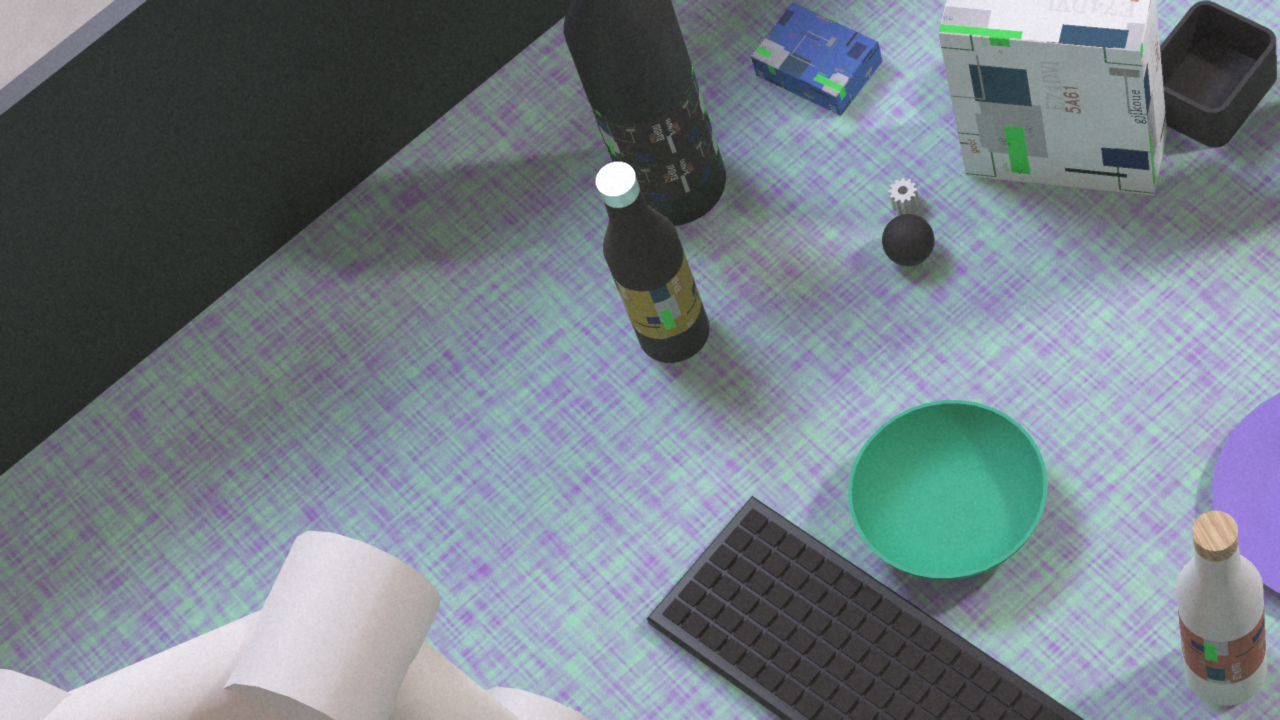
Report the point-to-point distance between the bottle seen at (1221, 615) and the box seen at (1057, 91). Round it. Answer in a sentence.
The distance of the bottle seen at (1221, 615) from the box seen at (1057, 91) is about 47 cm.
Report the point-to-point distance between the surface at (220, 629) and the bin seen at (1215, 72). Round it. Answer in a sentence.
The distance of the surface at (220, 629) from the bin seen at (1215, 72) is about 100 cm.
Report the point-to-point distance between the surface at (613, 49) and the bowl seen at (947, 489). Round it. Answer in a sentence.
The distance of the surface at (613, 49) from the bowl seen at (947, 489) is about 43 cm.
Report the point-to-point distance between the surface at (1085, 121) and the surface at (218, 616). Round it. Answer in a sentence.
The distance of the surface at (1085, 121) from the surface at (218, 616) is about 80 cm.
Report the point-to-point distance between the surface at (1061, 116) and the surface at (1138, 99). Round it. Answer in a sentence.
The distance of the surface at (1061, 116) from the surface at (1138, 99) is about 7 cm.
